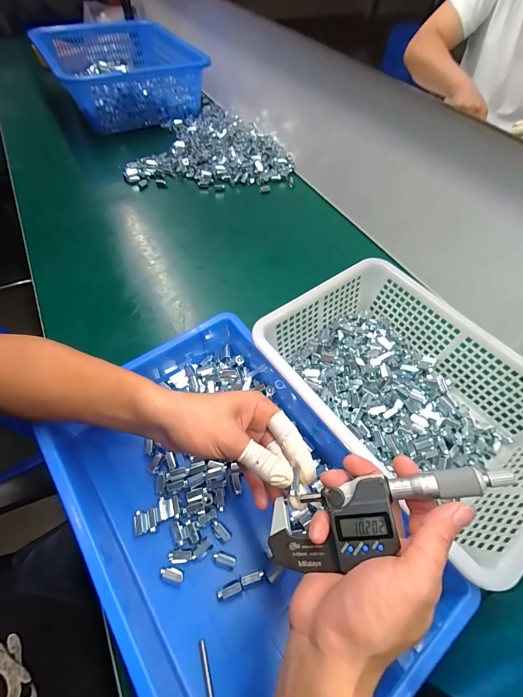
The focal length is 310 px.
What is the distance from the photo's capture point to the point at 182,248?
570 mm

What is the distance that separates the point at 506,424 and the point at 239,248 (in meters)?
0.495

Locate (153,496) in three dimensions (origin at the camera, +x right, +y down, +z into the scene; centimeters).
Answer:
(-11.4, 15.5, 33.0)

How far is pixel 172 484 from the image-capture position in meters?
0.335

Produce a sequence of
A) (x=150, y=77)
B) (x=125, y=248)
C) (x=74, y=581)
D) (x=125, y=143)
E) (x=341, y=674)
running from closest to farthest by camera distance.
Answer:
(x=341, y=674) < (x=74, y=581) < (x=125, y=248) < (x=150, y=77) < (x=125, y=143)

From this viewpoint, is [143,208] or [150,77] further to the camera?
[150,77]

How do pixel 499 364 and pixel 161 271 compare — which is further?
pixel 161 271

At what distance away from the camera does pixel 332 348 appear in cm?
41.7

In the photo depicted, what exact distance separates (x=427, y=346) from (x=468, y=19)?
1.022 metres

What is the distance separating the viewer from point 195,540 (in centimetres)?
30.8

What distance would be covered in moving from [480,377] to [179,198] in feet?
2.053

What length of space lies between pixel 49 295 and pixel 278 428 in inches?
17.56

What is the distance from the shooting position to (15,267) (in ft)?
4.645

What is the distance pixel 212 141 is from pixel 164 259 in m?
0.373

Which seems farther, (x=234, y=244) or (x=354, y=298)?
(x=234, y=244)

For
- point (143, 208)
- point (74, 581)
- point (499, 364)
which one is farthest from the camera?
point (143, 208)

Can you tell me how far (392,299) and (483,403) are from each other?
17.5 centimetres

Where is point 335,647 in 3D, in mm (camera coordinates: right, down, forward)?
(39, 155, 163)

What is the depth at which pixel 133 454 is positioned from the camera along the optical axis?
1.166 feet

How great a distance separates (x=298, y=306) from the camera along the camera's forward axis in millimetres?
387

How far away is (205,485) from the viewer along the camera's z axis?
0.334m

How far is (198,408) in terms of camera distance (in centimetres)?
24.8

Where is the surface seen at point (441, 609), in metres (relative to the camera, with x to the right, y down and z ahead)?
(0.144, 0.208, 0.251)
